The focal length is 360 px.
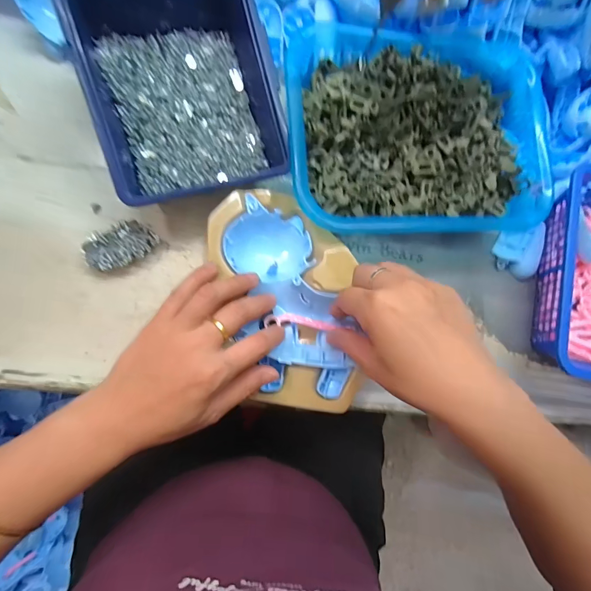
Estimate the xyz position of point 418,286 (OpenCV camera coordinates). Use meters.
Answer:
(0.080, -0.005, 0.232)

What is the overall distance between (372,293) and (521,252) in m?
0.257

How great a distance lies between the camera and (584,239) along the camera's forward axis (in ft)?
1.287

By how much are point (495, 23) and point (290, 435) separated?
492 millimetres

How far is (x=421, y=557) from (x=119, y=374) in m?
1.111

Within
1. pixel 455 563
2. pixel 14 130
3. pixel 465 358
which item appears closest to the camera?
pixel 465 358

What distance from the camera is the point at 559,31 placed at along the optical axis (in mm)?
377

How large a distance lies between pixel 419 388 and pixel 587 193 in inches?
13.58

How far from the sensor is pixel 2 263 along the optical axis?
298 millimetres

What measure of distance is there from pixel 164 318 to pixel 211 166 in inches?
6.05

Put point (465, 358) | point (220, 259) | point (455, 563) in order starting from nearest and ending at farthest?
point (465, 358)
point (220, 259)
point (455, 563)

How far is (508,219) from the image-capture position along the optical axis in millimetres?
398

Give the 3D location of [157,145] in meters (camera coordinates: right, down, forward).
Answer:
(-0.123, -0.134, 0.324)

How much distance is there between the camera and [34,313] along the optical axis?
0.299 meters

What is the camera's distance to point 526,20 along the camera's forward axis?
1.167ft

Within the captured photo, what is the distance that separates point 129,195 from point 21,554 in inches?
29.85

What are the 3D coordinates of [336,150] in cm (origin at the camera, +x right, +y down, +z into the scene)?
(3.8, -13.4, 33.6)

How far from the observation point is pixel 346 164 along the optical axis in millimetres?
339

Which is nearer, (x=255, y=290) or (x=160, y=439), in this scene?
(x=160, y=439)

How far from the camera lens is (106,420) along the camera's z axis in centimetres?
23.3

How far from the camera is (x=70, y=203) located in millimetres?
319

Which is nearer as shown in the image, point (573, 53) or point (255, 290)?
point (255, 290)

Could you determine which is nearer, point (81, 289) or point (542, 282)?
point (81, 289)
